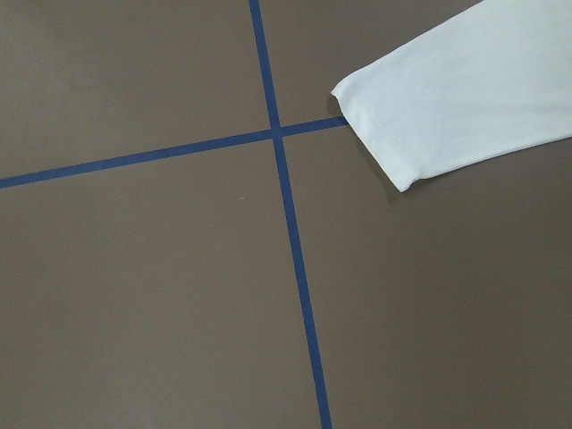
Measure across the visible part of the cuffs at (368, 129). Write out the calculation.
Real size ≈ 12.3 cm
Endpoints: (336, 87), (410, 184)
Size in the image = √((410 - 336)² + (184 - 87)²) = 122 px
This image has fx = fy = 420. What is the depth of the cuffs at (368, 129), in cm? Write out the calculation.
Depth = focal length × real size / size in the image = 420 × 12.3 / 122 = 42.3 cm
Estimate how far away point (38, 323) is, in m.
0.434
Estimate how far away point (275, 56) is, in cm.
43.1
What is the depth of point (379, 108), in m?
0.421
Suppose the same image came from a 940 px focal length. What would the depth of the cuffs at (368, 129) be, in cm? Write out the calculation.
Depth = focal length × real size / size in the image = 940 × 12.3 / 122 = 94.8 cm
